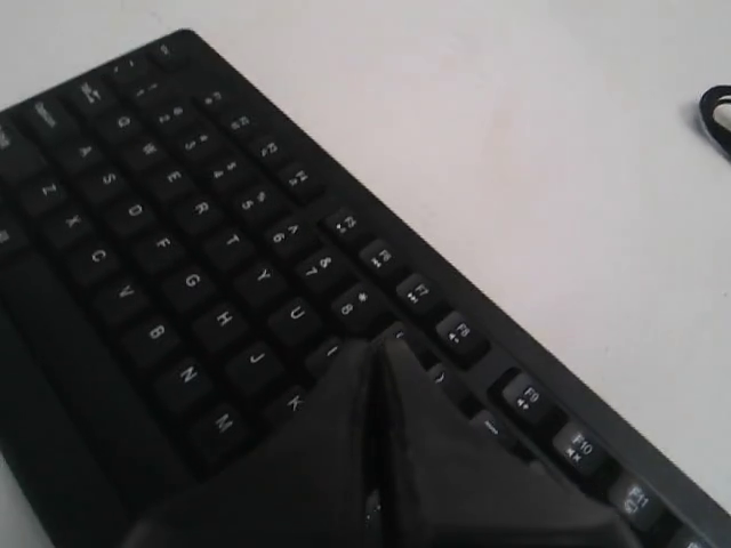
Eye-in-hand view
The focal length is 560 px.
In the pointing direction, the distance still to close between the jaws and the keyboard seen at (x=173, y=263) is 0.08 m.
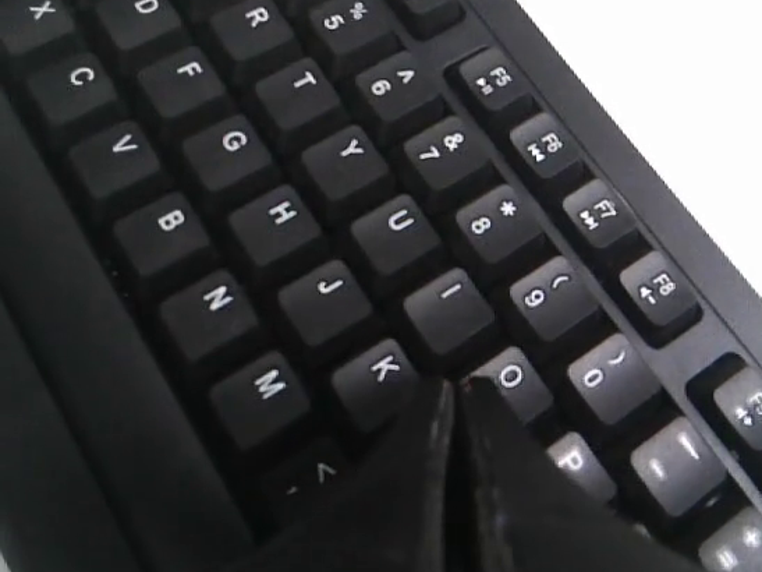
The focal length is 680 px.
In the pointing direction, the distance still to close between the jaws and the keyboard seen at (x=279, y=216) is 0.03 m.
